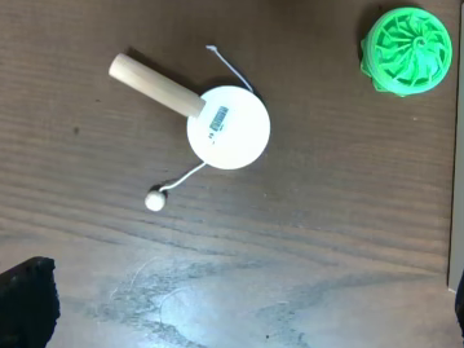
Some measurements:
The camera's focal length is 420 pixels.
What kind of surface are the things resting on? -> They are resting on a brown surface with a wood grain.
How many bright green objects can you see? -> Just one.
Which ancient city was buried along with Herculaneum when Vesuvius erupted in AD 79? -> Pompeii was buried in that eruption too.
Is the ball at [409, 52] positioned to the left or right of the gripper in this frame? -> right
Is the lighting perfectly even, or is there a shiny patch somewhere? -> It is uneven, with a pale, shiny reflection near the bottom of the photo.
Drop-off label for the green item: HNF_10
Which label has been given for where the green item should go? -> HNF_10
